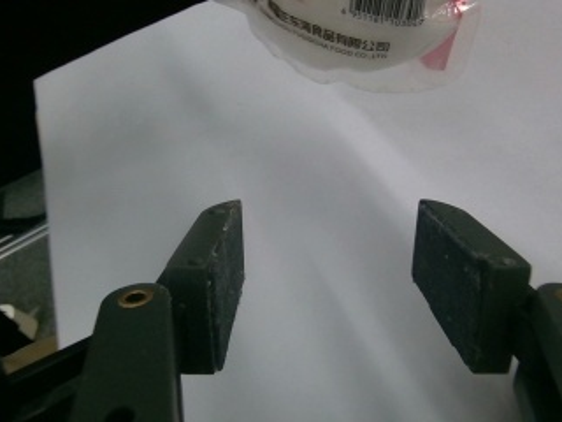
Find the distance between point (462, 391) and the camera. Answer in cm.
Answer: 15.0 centimeters
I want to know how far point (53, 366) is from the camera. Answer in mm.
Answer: 65 millimeters
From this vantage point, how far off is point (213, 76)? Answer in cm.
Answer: 32.2 centimeters
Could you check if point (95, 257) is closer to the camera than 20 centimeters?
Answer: no
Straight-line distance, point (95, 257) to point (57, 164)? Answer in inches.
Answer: 4.3 inches
